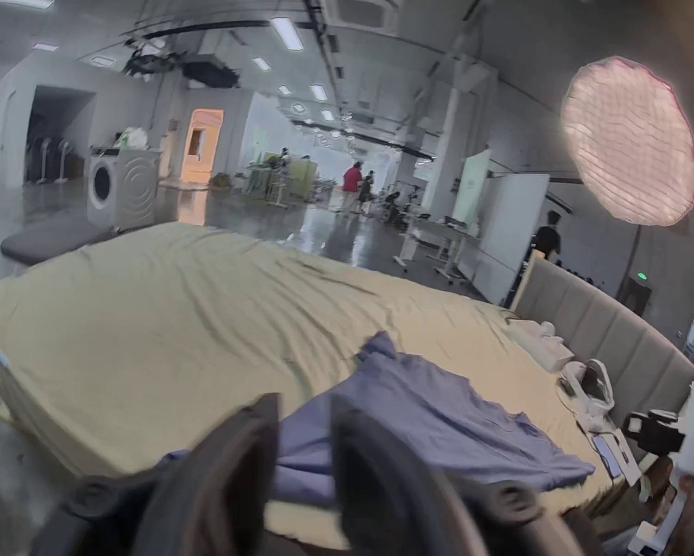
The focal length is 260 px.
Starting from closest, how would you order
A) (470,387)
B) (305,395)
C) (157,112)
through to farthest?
1. (305,395)
2. (470,387)
3. (157,112)

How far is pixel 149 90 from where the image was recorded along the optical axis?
4543 mm

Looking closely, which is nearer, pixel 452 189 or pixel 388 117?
pixel 452 189

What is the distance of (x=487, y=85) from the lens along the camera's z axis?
15.951 ft

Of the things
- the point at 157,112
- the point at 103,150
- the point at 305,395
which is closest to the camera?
the point at 305,395

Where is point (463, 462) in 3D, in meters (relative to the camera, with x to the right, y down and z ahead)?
(0.215, 0.314, 0.360)

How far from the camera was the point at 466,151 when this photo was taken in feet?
18.124

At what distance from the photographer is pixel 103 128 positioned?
11.997 feet

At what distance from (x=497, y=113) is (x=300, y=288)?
7605 millimetres

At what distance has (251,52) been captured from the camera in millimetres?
4858

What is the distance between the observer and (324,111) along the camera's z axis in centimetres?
679.5

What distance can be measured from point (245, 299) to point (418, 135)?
7865 millimetres

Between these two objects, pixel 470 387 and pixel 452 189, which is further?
pixel 452 189

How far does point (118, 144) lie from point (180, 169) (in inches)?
215.98

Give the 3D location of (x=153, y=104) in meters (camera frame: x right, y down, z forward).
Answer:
(-5.197, -4.965, 4.899)

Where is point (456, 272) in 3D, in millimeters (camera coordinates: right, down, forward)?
(1942, -101, 4437)

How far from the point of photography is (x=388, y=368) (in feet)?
1.809

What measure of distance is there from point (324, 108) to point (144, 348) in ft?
26.872

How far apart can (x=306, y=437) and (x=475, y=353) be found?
0.641 m

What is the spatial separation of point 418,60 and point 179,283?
753.0 cm

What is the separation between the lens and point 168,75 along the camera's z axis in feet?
15.111

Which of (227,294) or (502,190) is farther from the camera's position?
(502,190)

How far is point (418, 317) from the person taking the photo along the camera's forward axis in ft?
2.968
